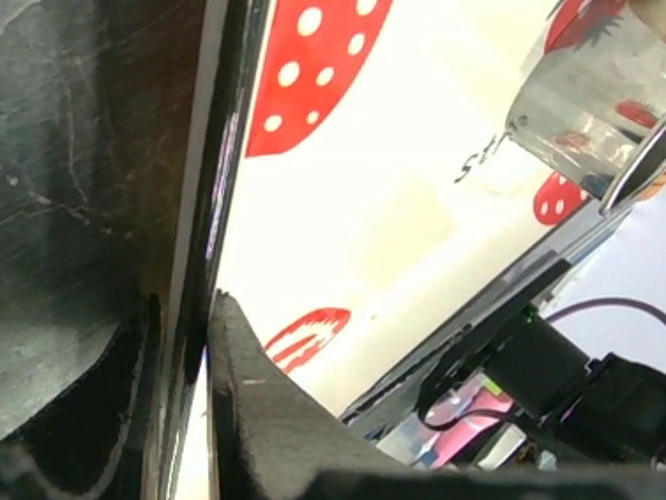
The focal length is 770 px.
How much is the distance from the surface at 400,347 to the surface at 608,126, in inches? Just the number.
6.9
Need depth of the surface at 400,347 from the camera. Report lengths in inches. Just the number.
14.8
Verify: the surface at 387,89 has smaller depth from the camera than the surface at 650,387.
Yes.
what is distance of the surface at 124,78 to the camera
Report lengths in inches. Just the number.
3.8
How far does the surface at 218,60 sit from the surface at 636,18, in inches? Just the number.
6.5
